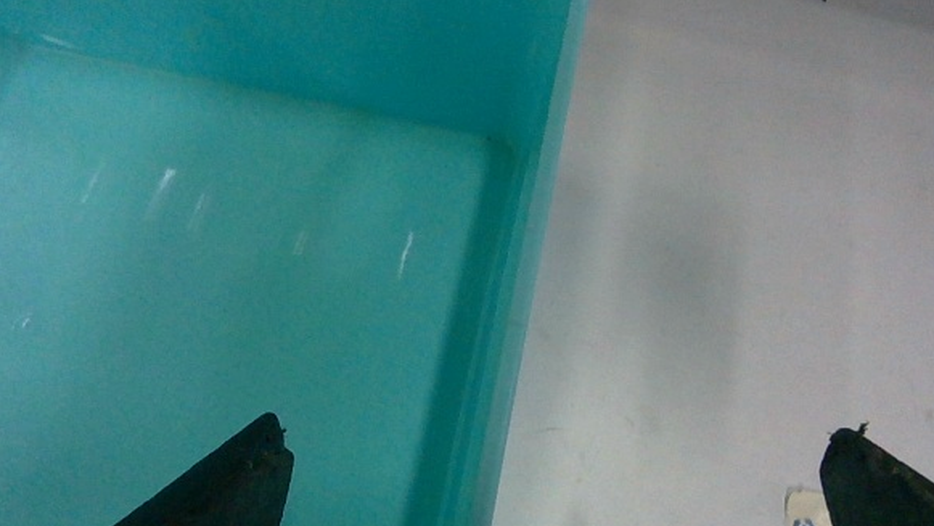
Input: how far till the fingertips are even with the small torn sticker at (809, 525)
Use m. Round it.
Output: About 0.07 m.
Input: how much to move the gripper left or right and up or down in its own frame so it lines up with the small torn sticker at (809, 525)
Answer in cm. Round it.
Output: It's 9 cm to the right and 10 cm down in the gripper's frame.
